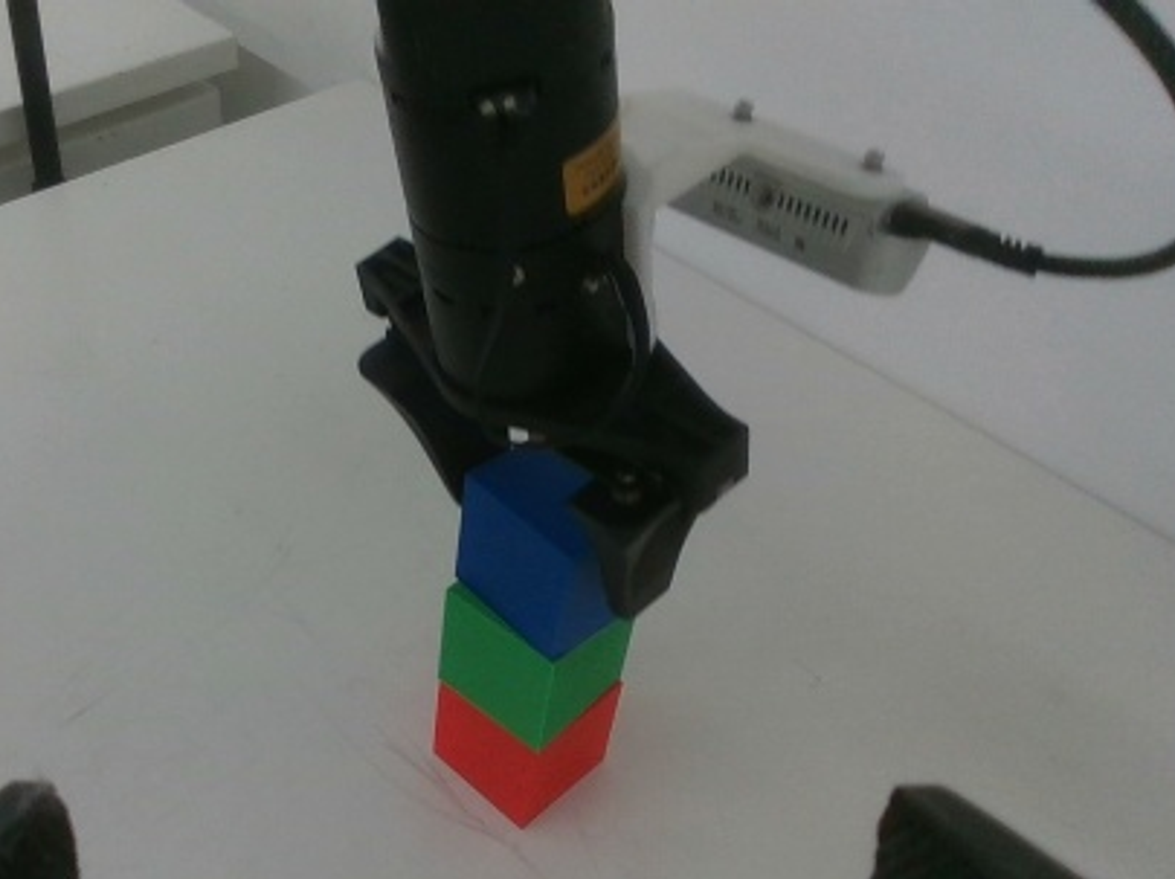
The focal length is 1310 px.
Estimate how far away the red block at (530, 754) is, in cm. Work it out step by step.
Real size ≈ 6.6 cm
Edge pixels: (439, 756), (604, 753)
Size in pixels = √((604 − 439)² + (756 − 753)²) = 165 px
Distance from the camera = focal length × real size / size in pixels = 1310 × 6.6 / 165 = 52.4 cm
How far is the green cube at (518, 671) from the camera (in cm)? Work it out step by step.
Real size ≈ 6.1 cm
Edge pixels: (443, 655), (605, 690)
Size in pixels = √((605 − 443)² + (690 − 655)²) = 166 px
Distance from the camera = focal length × real size / size in pixels = 1310 × 6.1 / 166 = 48.1 cm
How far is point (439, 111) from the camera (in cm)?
28.0
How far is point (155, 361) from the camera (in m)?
0.699
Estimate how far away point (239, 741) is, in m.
0.535
